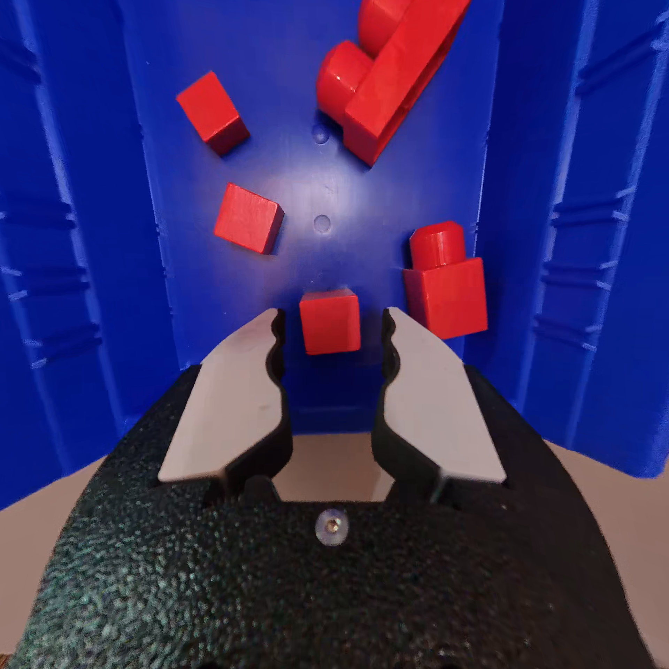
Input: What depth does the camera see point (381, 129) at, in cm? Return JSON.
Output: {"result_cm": 12.0}
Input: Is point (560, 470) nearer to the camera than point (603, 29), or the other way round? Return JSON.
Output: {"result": "point (560, 470)"}
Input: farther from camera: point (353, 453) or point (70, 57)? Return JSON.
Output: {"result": "point (353, 453)"}
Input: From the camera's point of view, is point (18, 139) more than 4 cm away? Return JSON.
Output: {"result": true}
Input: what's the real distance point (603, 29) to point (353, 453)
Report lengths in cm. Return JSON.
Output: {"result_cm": 23.4}
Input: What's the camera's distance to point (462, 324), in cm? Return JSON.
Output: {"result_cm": 14.7}
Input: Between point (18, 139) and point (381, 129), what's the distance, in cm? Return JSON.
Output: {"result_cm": 12.7}
